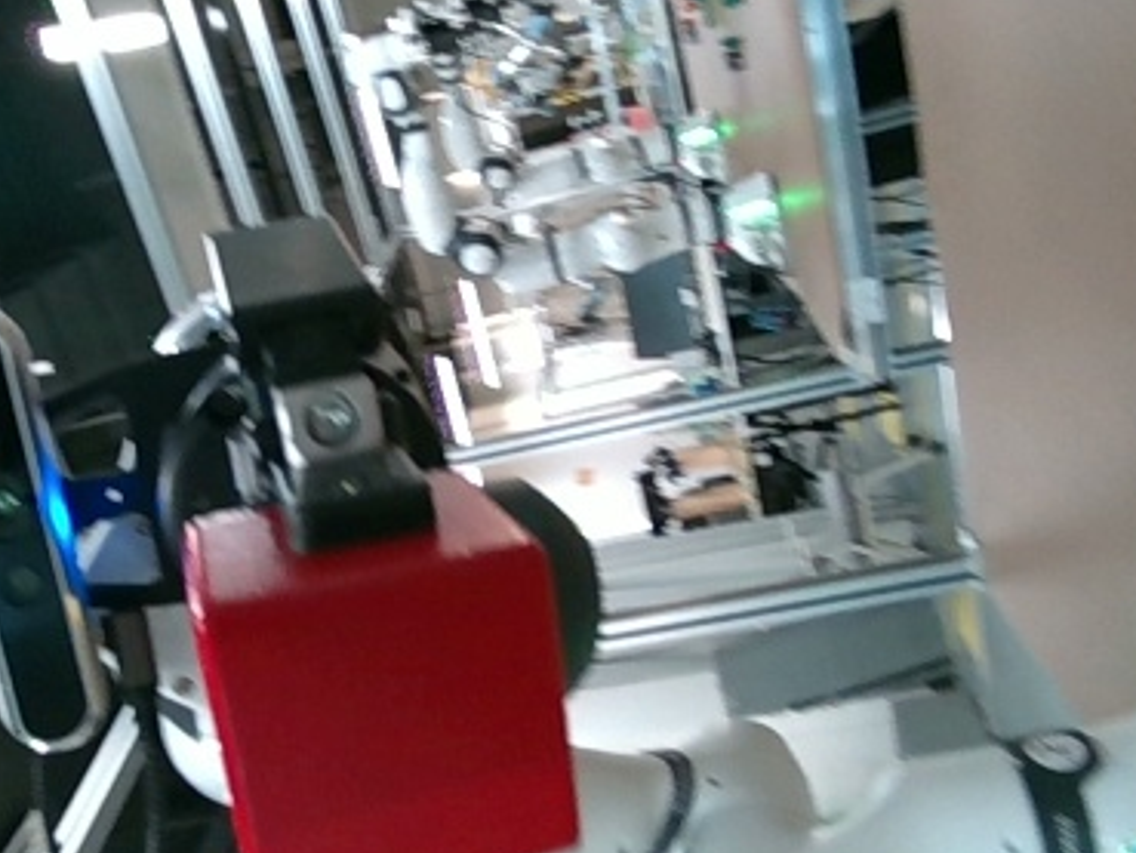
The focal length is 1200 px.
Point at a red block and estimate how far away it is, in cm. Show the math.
Position in the image: (383, 682)
Edges: (221, 727), (558, 657)
Size in pixels = sqrt((558 - 221)^2 + (727 - 657)^2) = 344 px
Real size ≈ 5.0 cm
Distance = focal length * real size / size in pixels = 1200 * 5.0 / 344 = 17.4 cm
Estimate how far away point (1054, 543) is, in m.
1.17
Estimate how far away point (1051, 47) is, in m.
0.90
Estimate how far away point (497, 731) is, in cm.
17.7
